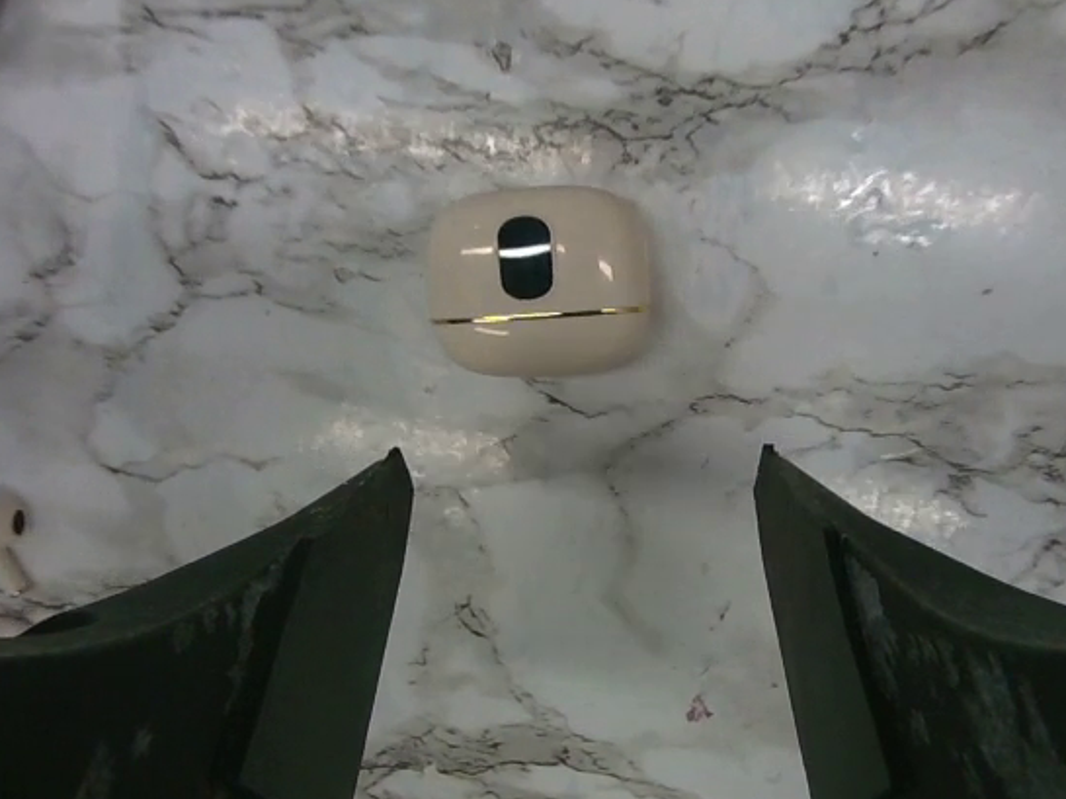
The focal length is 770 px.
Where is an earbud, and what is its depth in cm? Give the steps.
Location: (6, 512)
Endpoints: (4, 486), (7, 588)
Apparent size = sqrt((7 - 4)^2 + (588 - 486)^2) = 102 px
Real size ≈ 3.1 cm
Distance = focal length * real size / apparent size = 770 * 3.1 / 102 = 23.4 cm
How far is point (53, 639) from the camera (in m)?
0.069
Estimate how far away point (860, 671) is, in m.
0.089
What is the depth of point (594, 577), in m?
0.212
